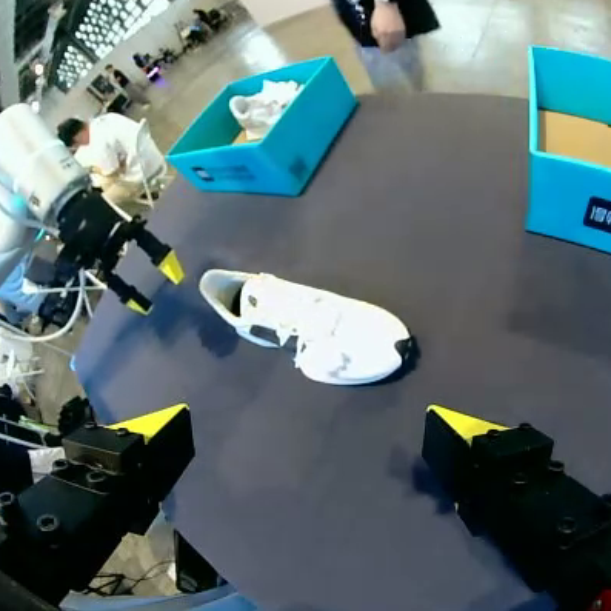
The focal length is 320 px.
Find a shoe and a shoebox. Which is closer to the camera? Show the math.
Shoe: at (343, 339), depth ≈ 36.1 cm
Shoebox: at (214, 157), depth ≈ 59.8 cm
Comparison: 36.1 < 59.8
Closer to the camera: shoe
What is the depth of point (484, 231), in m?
0.40
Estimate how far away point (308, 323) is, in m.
0.38
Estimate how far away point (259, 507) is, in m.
0.38
